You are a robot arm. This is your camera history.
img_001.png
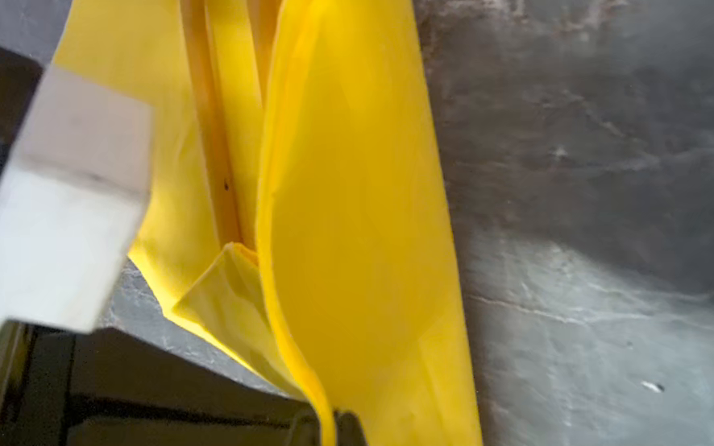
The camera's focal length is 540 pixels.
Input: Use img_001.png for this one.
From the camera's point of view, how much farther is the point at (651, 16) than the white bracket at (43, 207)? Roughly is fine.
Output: I'd say 21 mm.
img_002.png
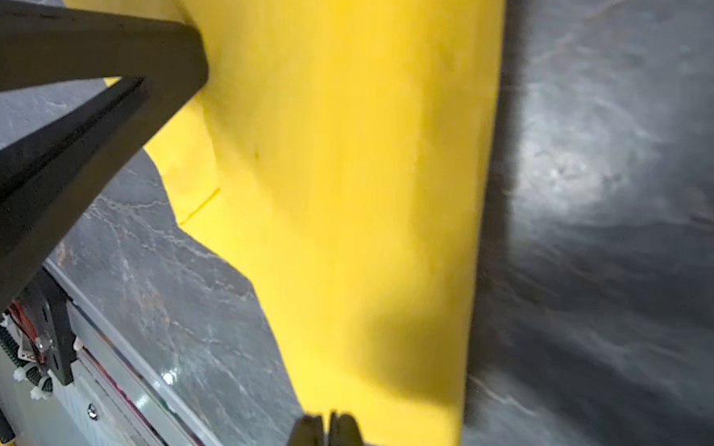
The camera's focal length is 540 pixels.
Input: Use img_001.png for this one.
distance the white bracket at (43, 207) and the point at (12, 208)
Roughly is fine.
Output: ~4 mm
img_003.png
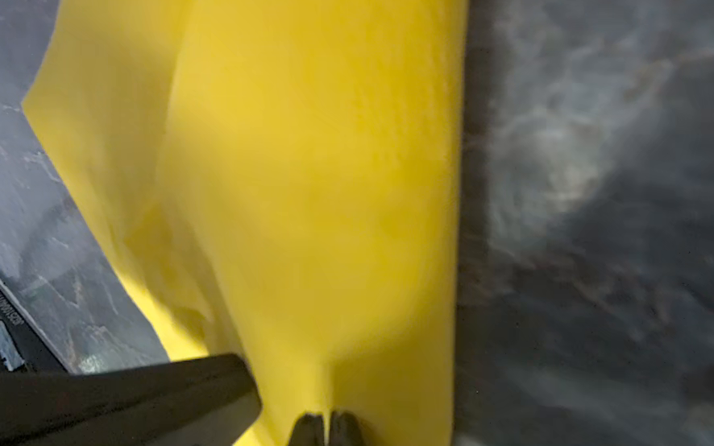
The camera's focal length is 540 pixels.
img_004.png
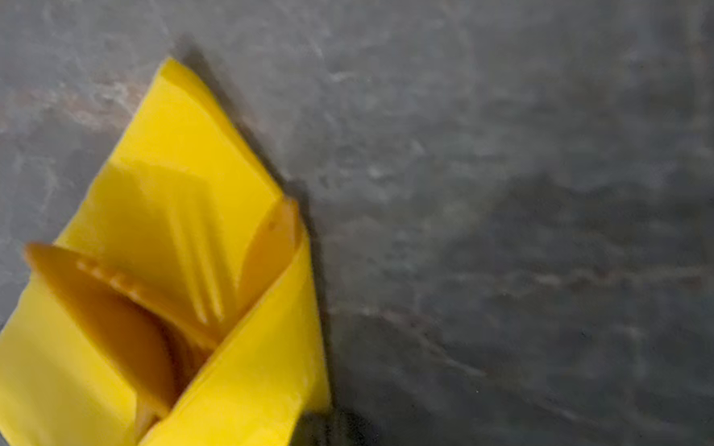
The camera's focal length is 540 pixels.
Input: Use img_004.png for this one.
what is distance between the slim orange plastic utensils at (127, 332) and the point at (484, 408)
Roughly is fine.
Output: ~72 mm
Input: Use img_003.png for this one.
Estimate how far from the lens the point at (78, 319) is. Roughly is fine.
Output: Somewhere near 266 mm.
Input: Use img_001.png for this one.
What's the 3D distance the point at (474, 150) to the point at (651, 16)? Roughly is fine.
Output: About 43 mm apart.
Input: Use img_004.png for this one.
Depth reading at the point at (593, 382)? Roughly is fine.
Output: 71 mm or so.
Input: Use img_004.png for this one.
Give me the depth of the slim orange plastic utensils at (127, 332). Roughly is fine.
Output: Depth: 113 mm.
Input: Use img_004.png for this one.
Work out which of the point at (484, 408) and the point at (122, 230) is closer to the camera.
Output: It's the point at (484, 408).
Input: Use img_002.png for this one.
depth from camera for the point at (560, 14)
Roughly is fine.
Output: It's about 77 mm away.
